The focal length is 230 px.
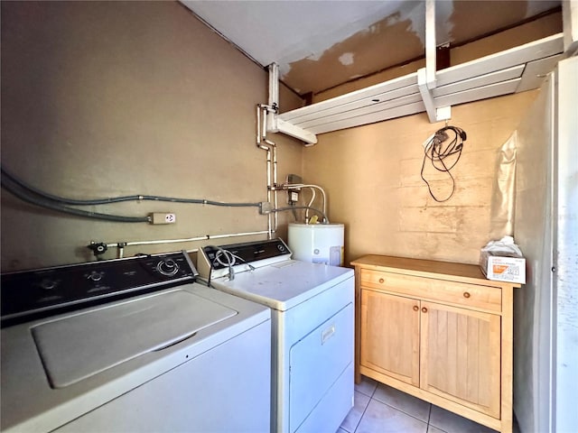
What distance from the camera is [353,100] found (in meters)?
1.61

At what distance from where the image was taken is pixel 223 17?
1.48 metres

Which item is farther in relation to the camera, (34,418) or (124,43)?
(124,43)

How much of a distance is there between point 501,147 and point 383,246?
106 centimetres

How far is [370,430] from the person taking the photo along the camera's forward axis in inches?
53.9

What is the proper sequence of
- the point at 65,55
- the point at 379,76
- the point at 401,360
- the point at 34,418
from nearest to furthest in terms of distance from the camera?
the point at 34,418, the point at 65,55, the point at 401,360, the point at 379,76

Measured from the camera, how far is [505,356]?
4.06ft

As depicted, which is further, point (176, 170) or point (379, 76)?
point (379, 76)

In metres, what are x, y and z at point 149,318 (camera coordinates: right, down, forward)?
(-0.50, 0.36, 0.81)

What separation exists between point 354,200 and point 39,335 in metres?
2.08

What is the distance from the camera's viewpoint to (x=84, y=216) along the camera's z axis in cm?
103

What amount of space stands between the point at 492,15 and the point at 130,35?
214cm

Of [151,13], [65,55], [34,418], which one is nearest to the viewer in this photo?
[34,418]

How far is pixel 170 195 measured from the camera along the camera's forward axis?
1.33 m

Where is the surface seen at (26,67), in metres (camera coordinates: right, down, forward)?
(-1.04, -0.60, 0.90)

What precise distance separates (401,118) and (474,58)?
562 mm

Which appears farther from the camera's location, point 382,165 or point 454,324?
point 382,165

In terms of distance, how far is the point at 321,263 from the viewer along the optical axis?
5.74ft

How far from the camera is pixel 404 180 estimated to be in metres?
1.92

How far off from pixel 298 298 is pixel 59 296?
0.90 meters

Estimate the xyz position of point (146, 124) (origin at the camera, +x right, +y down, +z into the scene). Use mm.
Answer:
(-776, -505, 1237)

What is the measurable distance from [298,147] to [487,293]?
1.91 meters

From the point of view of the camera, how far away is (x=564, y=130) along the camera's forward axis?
3.02ft
